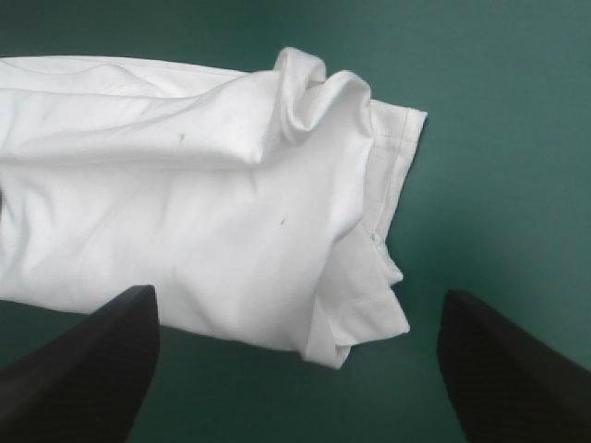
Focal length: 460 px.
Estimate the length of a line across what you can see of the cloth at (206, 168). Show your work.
True span: about 14.8 cm
Endpoints: (193, 331), (214, 68)
Span in the image = sqrt((214 - 193)^2 + (331 - 68)^2) = 264 px
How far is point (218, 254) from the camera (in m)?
0.226
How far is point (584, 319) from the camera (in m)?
0.202
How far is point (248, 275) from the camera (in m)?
0.219
